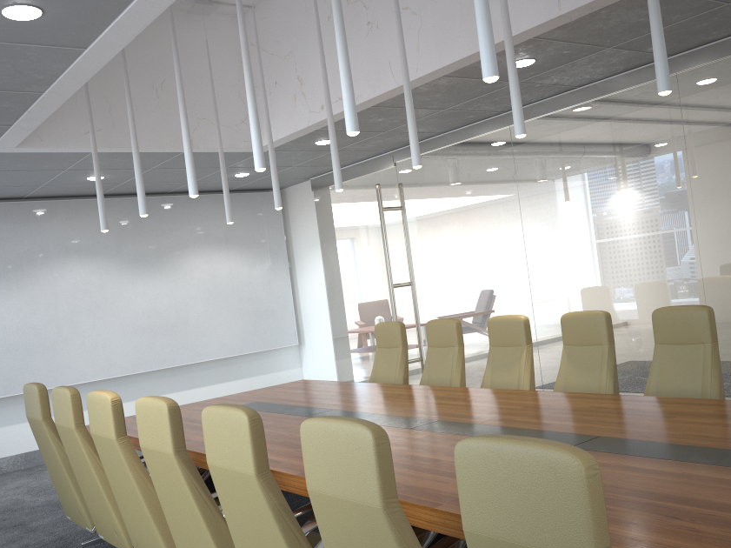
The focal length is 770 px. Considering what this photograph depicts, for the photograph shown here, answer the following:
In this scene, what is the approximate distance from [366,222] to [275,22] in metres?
3.40

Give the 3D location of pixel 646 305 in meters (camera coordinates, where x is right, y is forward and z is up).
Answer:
(2.71, 7.48, -0.31)

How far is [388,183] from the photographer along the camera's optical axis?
10.3 meters

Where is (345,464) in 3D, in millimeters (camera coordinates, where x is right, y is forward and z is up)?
(-65, 2498, -618)

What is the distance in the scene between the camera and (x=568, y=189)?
26.5 feet

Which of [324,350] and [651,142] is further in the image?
[324,350]

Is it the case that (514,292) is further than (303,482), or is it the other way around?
(514,292)

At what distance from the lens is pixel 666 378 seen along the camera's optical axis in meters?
5.33

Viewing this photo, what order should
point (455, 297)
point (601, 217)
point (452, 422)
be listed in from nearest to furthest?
point (452, 422) → point (601, 217) → point (455, 297)

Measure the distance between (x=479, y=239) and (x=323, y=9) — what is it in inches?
127

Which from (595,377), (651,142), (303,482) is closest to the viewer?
(303,482)

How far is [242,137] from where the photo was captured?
28.2 ft

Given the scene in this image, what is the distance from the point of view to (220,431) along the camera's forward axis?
321 cm

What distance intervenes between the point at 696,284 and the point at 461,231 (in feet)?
9.91

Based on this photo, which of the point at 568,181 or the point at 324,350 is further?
the point at 324,350

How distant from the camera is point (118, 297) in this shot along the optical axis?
10630 millimetres

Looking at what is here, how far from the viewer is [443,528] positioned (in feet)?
10.1

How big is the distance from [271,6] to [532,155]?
10.5ft

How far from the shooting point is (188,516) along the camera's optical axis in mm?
3792

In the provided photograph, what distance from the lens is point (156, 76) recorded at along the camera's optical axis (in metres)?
8.05

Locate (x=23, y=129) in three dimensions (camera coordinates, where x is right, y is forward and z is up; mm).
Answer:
(-2898, 6497, 1224)

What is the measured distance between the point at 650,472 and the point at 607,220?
4.84m

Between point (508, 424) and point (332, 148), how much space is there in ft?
9.64
